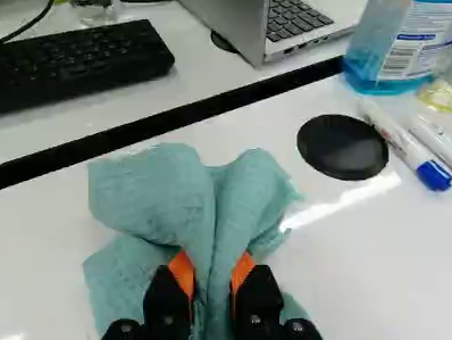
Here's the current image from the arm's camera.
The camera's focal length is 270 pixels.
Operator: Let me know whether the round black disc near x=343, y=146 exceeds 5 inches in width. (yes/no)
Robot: No
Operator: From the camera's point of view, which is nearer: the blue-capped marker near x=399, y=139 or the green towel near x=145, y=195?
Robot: The green towel
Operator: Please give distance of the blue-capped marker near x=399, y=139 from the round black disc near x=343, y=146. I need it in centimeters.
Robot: Approximately 5.1 centimeters
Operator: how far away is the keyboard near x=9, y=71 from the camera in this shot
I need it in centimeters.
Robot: Approximately 28.6 centimeters
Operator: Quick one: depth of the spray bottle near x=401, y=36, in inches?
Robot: Approximately 10.1 inches
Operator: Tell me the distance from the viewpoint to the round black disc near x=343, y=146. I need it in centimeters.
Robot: Approximately 27.2 centimeters
